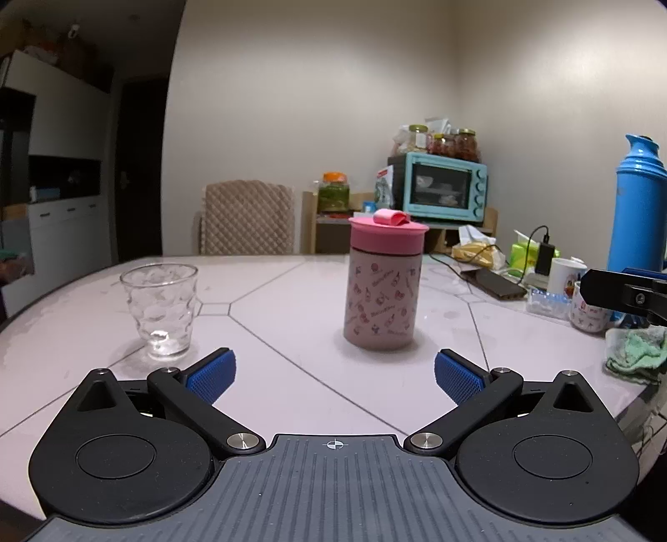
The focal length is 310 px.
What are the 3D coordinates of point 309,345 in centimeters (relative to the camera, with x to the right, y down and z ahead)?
(-2.8, 7.8, 34.6)

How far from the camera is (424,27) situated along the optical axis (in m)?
1.345

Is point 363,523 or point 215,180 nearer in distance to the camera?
point 363,523

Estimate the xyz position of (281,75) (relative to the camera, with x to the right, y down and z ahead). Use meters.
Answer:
(-0.264, -0.990, 1.306)

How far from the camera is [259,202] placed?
1322 millimetres

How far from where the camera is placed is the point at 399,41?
1354 millimetres

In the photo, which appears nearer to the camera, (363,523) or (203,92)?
(363,523)

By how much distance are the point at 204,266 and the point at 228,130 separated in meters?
0.998

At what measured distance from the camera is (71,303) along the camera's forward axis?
0.378 m

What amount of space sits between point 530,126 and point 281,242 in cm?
122.0

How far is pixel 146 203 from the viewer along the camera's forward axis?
2552 millimetres

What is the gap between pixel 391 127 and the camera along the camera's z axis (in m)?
1.478

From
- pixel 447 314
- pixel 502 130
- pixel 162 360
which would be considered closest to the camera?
pixel 162 360

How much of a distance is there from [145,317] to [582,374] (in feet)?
1.575

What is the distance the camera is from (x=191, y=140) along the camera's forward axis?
1.308 meters

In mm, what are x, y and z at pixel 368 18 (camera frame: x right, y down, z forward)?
(186, -1418, 1284)

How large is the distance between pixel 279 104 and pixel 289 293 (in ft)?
3.997

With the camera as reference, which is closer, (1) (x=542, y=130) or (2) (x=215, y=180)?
(1) (x=542, y=130)

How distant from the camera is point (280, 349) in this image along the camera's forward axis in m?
0.332

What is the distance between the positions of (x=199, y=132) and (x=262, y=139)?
0.319 m

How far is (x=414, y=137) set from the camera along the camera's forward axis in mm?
1265

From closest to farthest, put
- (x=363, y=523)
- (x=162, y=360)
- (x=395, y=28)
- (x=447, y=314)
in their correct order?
(x=363, y=523), (x=162, y=360), (x=447, y=314), (x=395, y=28)

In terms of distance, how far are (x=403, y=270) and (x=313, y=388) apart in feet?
0.481
